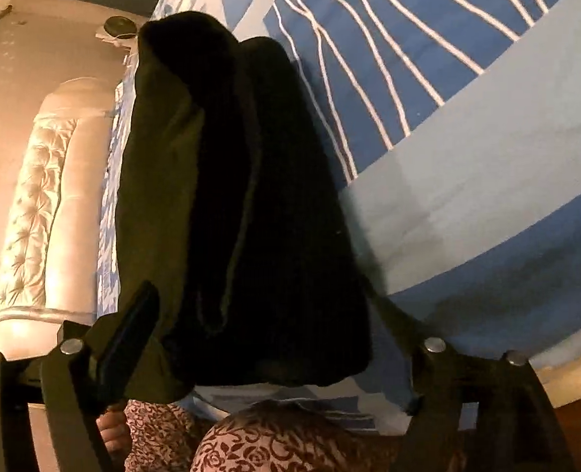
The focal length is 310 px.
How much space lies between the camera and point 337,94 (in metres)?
0.13

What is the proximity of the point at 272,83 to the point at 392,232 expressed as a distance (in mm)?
93

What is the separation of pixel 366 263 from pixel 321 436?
0.17 metres

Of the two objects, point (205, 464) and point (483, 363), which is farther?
point (205, 464)

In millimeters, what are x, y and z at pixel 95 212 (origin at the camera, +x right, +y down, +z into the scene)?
(-988, -103, 1349)

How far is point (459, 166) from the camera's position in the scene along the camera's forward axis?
3.27 inches

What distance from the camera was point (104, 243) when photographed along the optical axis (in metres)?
1.12

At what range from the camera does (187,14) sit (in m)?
0.12

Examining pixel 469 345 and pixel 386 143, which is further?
pixel 386 143

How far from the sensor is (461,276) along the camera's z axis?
0.08m

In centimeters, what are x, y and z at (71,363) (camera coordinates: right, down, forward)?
(-5.7, 3.7, 6.3)

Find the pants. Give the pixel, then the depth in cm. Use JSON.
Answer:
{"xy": [233, 205], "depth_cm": 12.6}

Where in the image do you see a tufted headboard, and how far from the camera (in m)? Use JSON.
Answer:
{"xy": [37, 205], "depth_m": 1.212}

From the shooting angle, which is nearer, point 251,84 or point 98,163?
point 251,84

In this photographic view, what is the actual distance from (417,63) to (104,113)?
2.00m

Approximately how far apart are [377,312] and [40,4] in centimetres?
390.1

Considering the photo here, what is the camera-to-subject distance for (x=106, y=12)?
6.962ft

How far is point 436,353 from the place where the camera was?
7.8 centimetres

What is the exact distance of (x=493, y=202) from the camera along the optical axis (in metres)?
0.07
